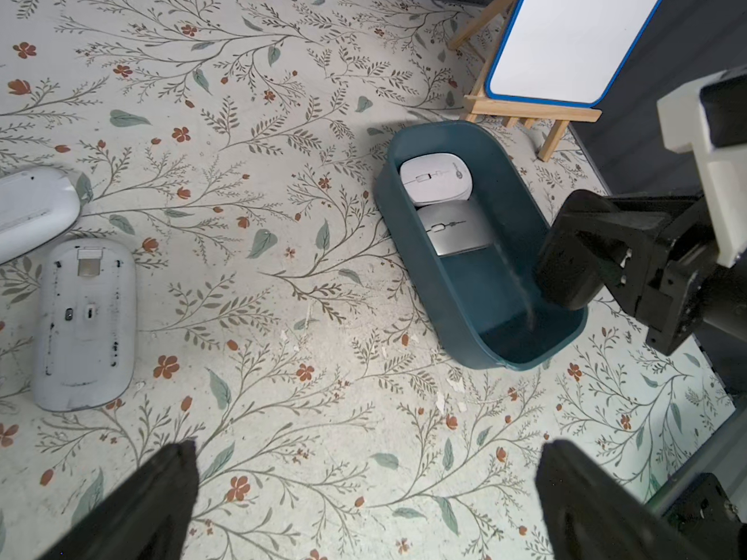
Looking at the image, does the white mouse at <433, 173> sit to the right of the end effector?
Yes.
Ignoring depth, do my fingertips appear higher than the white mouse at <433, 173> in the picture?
No.
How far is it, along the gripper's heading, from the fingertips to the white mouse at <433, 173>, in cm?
Roughly 35.1 cm.
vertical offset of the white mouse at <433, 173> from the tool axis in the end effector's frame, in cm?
Down: 4.4 cm.
